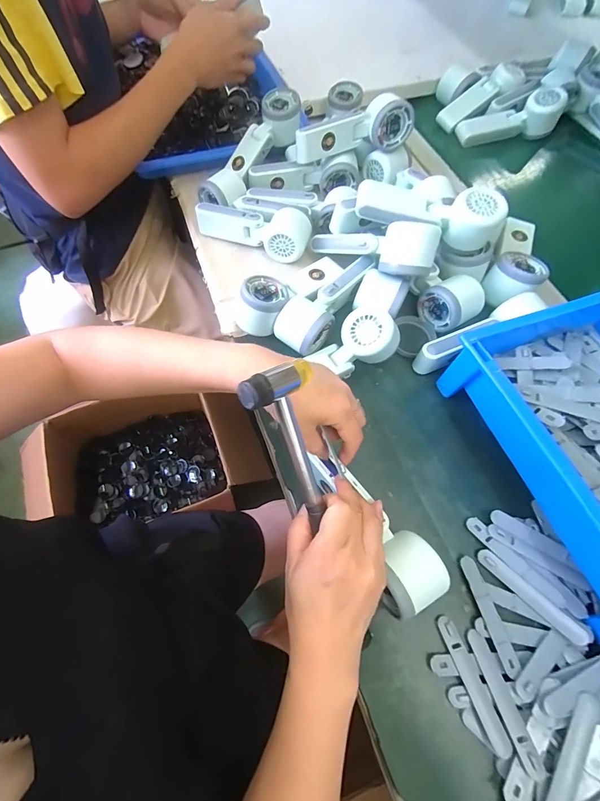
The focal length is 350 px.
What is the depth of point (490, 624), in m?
0.320
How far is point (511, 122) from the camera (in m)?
0.599
